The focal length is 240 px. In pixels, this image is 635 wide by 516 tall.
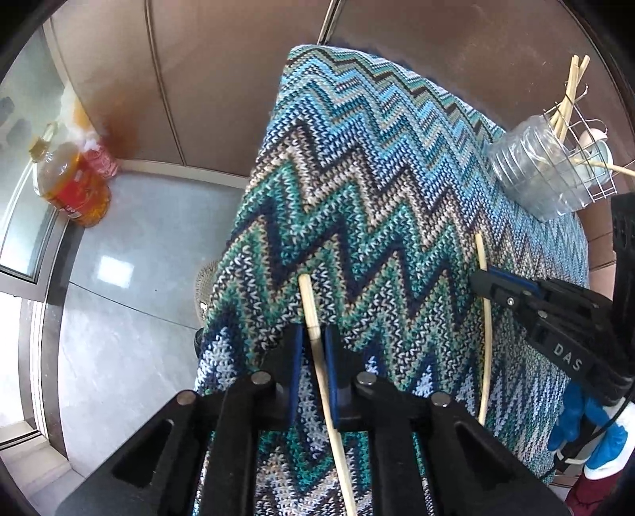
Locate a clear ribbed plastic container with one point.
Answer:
(528, 171)

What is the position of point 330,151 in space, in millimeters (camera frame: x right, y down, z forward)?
(10, -72, 138)

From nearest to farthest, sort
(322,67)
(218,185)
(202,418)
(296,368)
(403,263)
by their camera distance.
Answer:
(202,418), (296,368), (403,263), (322,67), (218,185)

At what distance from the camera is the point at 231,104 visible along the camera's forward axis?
32.3cm

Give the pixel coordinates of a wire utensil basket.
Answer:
(584, 159)

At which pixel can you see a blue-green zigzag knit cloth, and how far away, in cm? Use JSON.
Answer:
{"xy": [357, 199], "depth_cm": 14.0}

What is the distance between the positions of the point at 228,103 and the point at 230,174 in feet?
0.736

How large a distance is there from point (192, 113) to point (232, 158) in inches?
5.75

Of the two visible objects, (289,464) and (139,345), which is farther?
(139,345)

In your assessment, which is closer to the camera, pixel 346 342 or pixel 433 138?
pixel 346 342

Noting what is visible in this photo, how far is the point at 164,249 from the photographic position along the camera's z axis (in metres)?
0.545

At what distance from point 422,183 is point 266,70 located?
277mm

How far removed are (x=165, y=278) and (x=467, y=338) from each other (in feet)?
2.034

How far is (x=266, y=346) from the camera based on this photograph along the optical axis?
112 millimetres

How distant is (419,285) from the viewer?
0.141m

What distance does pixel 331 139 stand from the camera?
5.50 inches

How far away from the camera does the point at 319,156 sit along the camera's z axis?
0.442 feet

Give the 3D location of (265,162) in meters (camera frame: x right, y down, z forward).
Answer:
(-0.028, -0.060, 0.129)

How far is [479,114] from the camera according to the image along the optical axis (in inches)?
8.93

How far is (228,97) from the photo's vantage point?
30.7 cm
